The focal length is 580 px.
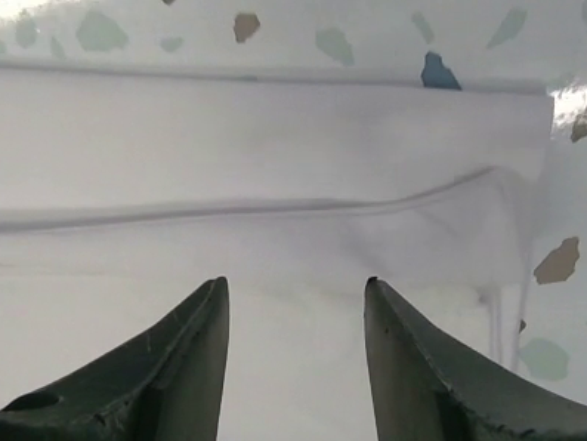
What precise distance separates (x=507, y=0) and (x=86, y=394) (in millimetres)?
169

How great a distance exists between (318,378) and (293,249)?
0.07 metres

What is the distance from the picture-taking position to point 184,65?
21.2 cm

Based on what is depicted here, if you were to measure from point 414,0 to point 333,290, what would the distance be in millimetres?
117

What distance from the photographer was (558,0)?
0.18m

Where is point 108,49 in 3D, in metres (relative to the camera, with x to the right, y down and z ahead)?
(-0.068, -0.063, 0.215)

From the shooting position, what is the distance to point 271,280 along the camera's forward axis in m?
0.25

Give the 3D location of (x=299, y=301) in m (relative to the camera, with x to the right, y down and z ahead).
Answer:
(0.003, 0.034, 0.249)

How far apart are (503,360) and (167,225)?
151 mm

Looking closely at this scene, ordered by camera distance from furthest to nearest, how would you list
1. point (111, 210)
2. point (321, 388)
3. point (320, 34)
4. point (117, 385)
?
point (321, 388)
point (111, 210)
point (320, 34)
point (117, 385)

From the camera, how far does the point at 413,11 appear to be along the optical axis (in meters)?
0.19

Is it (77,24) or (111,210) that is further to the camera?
(111,210)

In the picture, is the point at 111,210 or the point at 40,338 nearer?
the point at 111,210

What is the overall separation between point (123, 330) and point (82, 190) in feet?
0.24

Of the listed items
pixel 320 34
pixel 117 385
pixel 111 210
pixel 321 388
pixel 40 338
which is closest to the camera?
pixel 117 385

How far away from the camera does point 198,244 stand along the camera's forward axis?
246 millimetres

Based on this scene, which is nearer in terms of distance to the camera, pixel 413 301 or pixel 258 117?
pixel 258 117

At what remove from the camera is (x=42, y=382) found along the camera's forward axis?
0.30 meters

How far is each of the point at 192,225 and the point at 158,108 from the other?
5.0 cm

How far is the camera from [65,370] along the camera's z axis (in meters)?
0.30

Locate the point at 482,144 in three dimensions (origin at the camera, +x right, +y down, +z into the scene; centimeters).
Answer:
(6.6, -2.7, 20.3)

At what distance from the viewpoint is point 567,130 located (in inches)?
7.70

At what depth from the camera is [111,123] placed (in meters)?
0.23
